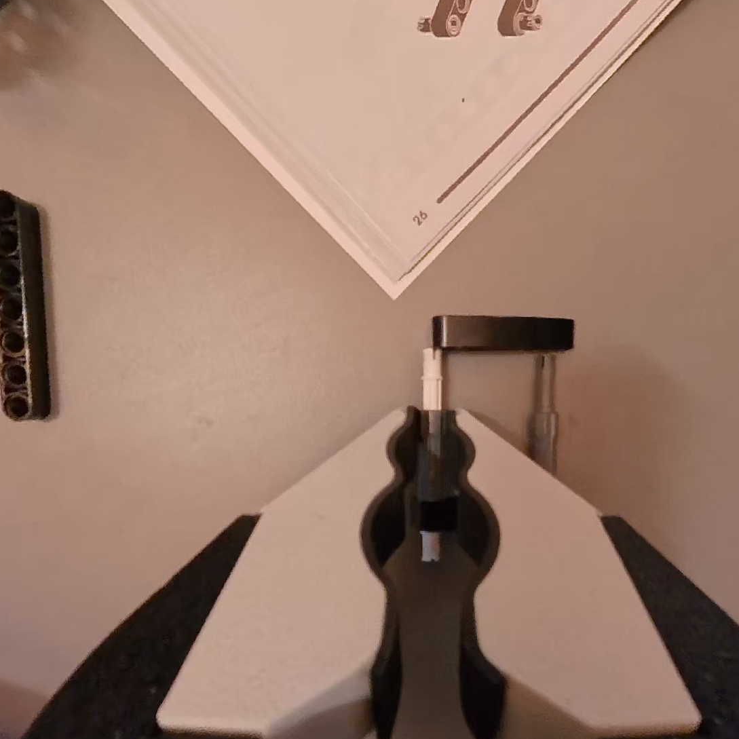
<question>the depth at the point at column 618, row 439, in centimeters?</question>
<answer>Approximately 15.0 centimeters</answer>
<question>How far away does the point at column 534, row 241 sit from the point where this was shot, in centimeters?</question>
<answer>Approximately 15.4 centimeters</answer>
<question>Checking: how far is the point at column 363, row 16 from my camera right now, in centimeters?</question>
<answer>Approximately 15.8 centimeters</answer>
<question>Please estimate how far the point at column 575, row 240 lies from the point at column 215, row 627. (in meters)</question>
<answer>Approximately 0.132 meters</answer>
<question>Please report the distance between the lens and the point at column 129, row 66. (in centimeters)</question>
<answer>Approximately 16.1 centimeters</answer>
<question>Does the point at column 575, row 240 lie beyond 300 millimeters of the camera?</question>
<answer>No</answer>
